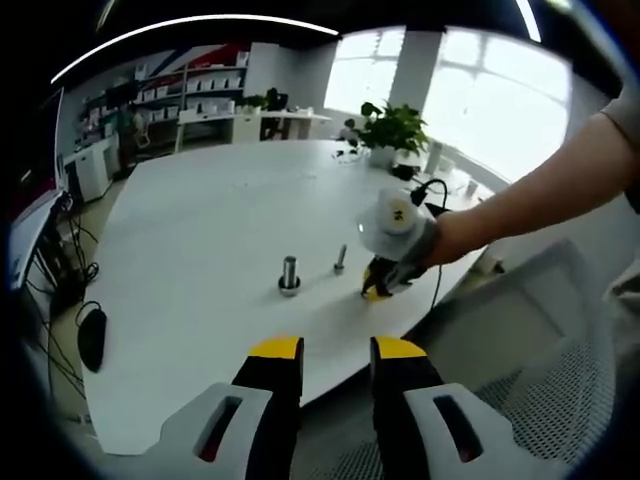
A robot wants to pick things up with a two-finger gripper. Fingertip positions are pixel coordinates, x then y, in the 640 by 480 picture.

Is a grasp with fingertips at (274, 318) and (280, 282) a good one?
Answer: No

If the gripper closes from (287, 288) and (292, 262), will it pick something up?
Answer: Yes

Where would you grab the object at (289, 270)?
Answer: [[271, 274], [307, 276]]

